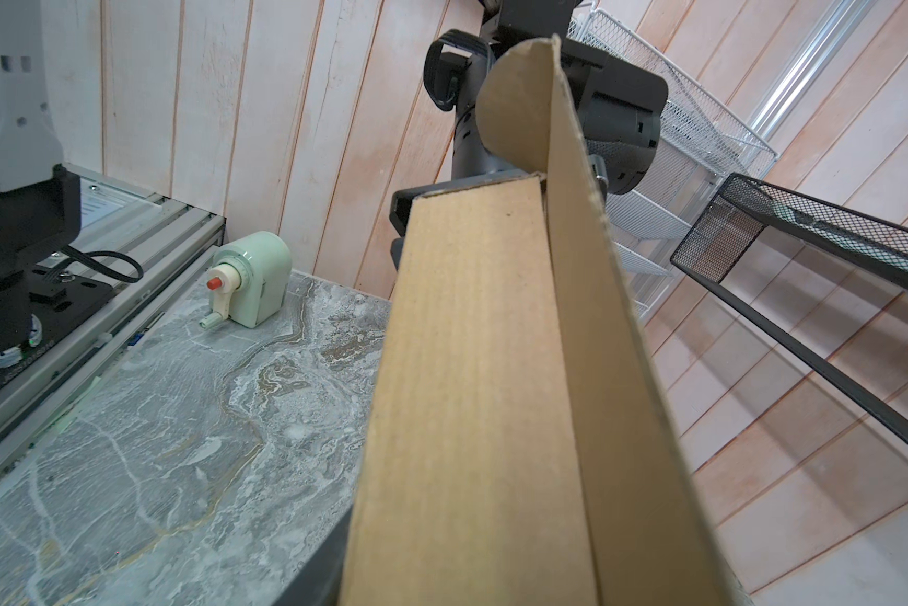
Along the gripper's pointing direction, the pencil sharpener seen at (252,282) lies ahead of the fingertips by 0.281 meters.
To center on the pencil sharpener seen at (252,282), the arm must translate left.
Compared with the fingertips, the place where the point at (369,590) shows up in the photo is lower.
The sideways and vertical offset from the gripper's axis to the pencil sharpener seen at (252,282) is 0.246 meters to the left and 0.054 meters down.
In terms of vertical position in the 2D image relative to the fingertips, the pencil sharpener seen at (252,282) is further up.
